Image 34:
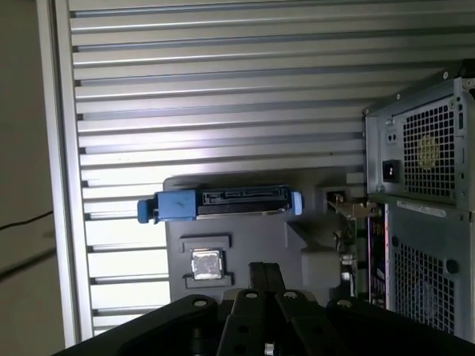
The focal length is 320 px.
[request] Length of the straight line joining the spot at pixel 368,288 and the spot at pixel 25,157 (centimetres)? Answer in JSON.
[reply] {"value_cm": 123.6}
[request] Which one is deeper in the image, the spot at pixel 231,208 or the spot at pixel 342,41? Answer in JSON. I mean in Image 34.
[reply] {"value": "spot at pixel 342,41"}
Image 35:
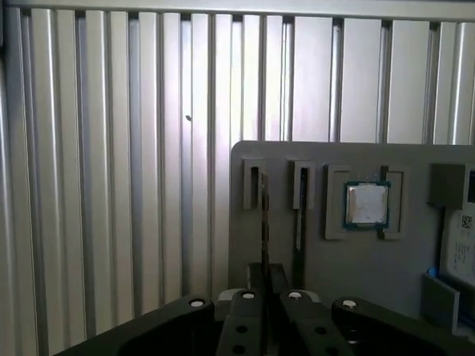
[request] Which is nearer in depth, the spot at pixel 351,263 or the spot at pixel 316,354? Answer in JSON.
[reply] {"value": "spot at pixel 316,354"}
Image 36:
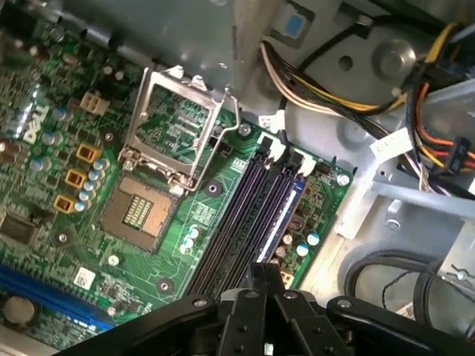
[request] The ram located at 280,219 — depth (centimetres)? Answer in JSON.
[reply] {"value_cm": 20.2}
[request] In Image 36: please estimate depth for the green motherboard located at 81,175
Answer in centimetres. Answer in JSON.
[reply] {"value_cm": 20.0}
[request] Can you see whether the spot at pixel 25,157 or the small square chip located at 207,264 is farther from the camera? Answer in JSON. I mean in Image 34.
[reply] {"value": "spot at pixel 25,157"}
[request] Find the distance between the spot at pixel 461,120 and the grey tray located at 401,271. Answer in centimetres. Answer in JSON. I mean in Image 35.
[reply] {"value_cm": 13.4}
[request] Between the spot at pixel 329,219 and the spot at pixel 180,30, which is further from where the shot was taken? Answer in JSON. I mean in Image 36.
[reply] {"value": "spot at pixel 329,219"}
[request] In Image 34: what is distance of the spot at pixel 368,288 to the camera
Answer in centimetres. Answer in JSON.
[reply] {"value_cm": 37.0}
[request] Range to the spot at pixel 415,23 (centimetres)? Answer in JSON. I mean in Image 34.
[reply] {"value_cm": 37.3}
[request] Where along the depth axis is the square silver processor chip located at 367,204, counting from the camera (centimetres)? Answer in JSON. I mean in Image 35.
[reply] {"value_cm": 23.8}
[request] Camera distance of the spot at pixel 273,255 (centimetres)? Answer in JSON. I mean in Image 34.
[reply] {"value_cm": 37.1}
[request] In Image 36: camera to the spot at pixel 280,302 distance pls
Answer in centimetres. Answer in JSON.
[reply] {"value_cm": 11.1}
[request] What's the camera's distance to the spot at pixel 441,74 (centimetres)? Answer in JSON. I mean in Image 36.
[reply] {"value_cm": 14.7}
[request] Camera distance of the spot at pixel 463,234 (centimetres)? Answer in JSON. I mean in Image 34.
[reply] {"value_cm": 21.3}
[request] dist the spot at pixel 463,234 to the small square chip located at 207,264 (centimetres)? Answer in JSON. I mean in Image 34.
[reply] {"value_cm": 24.8}
